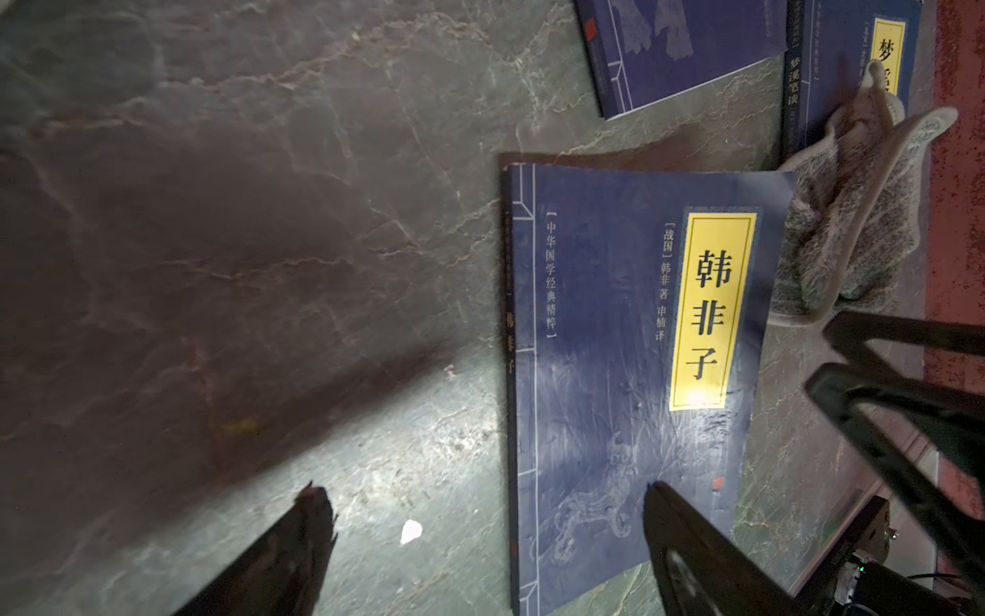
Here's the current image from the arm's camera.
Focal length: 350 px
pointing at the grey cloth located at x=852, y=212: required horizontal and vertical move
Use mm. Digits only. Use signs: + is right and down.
228, -39
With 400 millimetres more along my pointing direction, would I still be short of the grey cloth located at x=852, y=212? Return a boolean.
false
